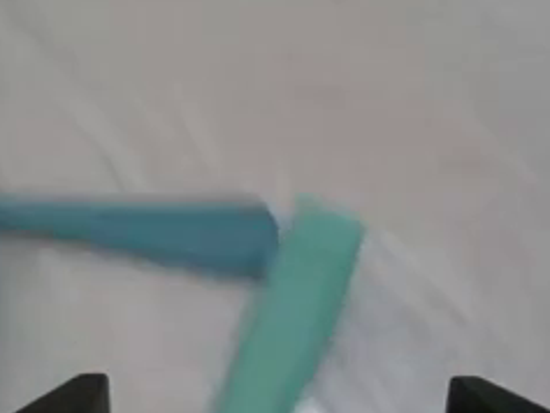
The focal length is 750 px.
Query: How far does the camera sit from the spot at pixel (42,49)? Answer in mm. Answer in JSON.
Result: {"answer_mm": 219}
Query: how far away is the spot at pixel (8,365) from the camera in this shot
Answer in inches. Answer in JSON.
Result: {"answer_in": 6.8}
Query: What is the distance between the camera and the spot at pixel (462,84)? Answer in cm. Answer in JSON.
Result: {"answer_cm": 22.2}
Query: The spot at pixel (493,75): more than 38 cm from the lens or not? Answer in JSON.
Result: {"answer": false}
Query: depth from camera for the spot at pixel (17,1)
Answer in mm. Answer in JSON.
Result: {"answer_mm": 227}
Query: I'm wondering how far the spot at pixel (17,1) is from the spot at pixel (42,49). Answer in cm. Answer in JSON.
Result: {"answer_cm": 2.1}
